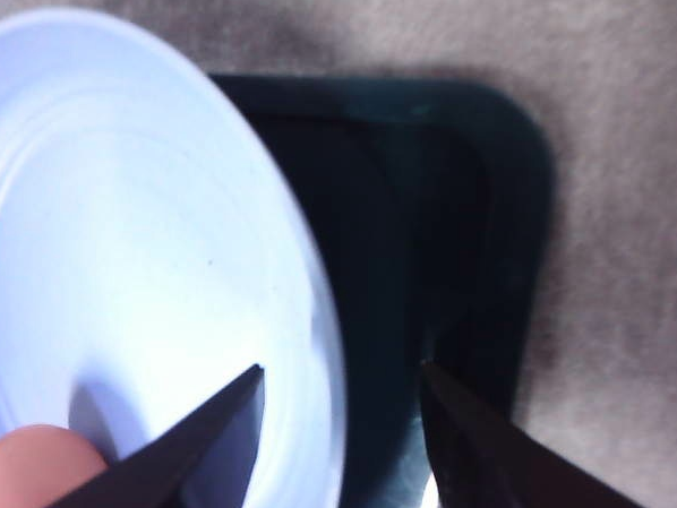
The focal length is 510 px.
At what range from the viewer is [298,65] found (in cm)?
13.7

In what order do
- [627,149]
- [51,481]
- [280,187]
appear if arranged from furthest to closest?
[51,481] > [280,187] > [627,149]

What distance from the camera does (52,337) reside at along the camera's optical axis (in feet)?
0.619

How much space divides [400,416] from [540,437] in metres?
0.034

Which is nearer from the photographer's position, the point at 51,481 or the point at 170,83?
the point at 170,83

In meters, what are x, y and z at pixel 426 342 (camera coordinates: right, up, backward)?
(0.022, -0.022, -0.128)

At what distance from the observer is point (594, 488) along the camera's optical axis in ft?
0.236

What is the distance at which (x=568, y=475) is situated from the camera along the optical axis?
0.075m

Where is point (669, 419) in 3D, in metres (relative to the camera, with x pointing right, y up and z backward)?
(0.071, -0.036, -0.110)

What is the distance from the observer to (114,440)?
0.182 m

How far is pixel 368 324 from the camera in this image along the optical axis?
13.5cm

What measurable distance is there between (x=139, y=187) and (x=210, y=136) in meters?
0.034

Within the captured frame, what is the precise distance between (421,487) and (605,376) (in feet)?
0.178

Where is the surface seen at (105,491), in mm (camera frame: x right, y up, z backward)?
(-32, -33, -71)

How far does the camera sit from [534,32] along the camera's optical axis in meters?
0.111

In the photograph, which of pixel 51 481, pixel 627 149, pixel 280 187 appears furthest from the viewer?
pixel 51 481

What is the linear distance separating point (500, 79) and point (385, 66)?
0.092ft

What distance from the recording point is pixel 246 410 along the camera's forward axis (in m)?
0.101

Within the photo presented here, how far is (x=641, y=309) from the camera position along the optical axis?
0.359ft

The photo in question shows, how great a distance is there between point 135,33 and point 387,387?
0.110m

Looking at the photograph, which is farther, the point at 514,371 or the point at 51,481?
the point at 51,481

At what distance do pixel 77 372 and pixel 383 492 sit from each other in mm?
118

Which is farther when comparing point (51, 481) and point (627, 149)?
point (51, 481)
